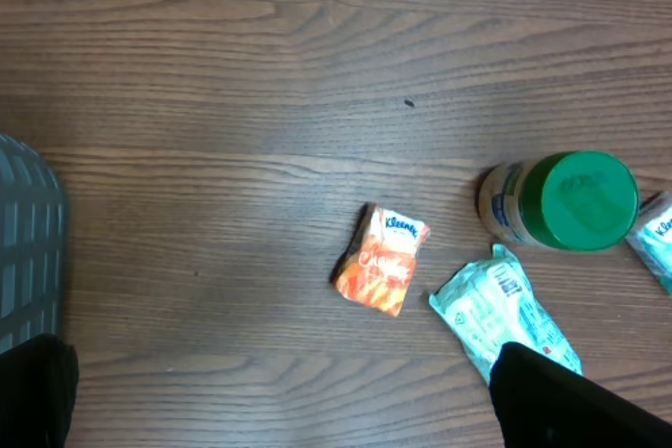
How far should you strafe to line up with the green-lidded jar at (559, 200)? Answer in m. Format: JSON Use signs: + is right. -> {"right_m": 0.177}
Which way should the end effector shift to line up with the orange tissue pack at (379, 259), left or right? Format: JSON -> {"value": "right"}
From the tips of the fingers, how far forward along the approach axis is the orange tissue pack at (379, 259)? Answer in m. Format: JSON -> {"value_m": 0.204}
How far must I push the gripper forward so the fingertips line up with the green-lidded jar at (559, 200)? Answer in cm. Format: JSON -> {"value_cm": 18.0}
